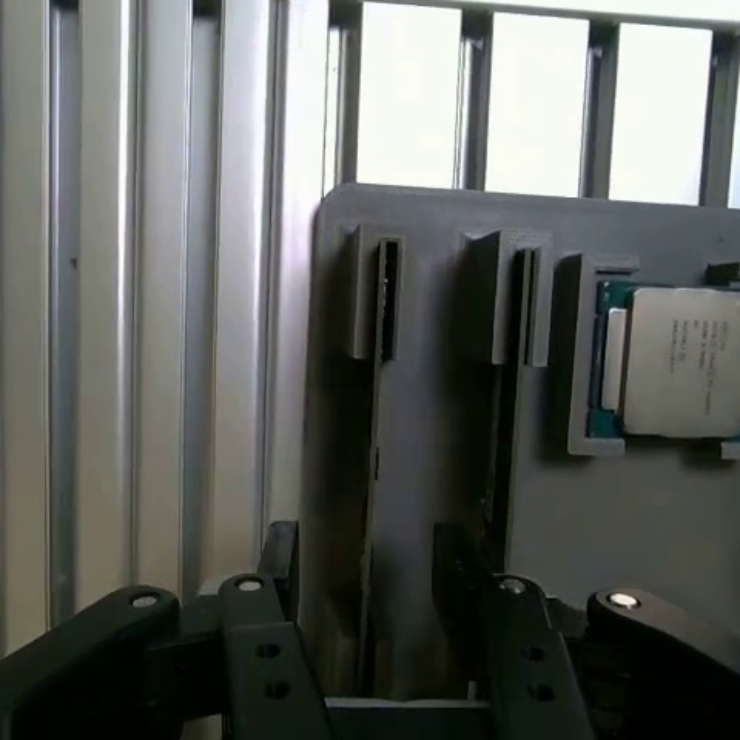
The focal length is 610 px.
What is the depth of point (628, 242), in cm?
18.4
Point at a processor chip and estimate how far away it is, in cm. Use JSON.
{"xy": [688, 373], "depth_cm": 17.2}
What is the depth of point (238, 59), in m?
0.18
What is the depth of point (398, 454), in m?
0.18
